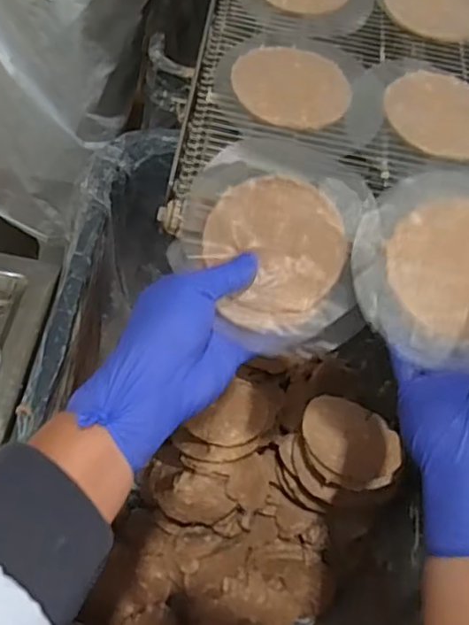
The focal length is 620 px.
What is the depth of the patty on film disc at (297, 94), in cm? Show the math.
Edge pixels: (214, 74), (383, 117)
True size ≈ 12.9 cm
Size in pixels = sqrt((383 - 214)^2 + (117 - 74)^2) = 174 px
Distance = focal length * true size / size in pixels = 620 * 12.9 / 174 = 46.0 cm
